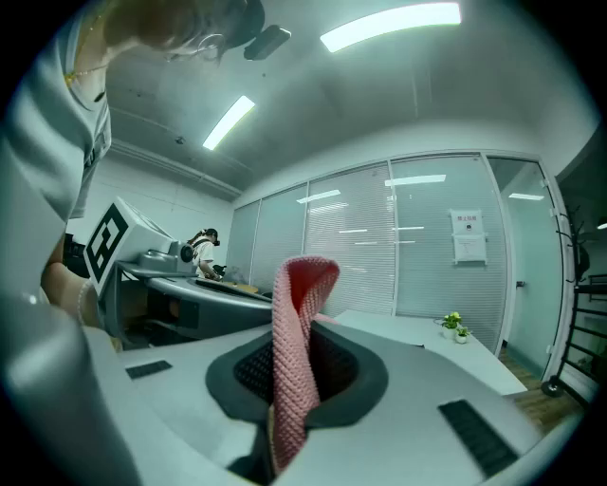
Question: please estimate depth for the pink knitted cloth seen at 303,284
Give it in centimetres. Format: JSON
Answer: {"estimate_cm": 10.0}

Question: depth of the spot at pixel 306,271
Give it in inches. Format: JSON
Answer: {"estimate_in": 4.0}

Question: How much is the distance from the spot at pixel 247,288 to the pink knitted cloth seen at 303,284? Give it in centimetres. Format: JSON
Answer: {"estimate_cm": 220.8}

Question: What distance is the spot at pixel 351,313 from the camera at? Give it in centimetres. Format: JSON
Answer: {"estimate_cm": 114.3}

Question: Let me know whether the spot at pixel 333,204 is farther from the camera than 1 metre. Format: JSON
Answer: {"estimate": true}

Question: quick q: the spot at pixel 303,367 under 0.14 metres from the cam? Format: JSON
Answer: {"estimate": true}

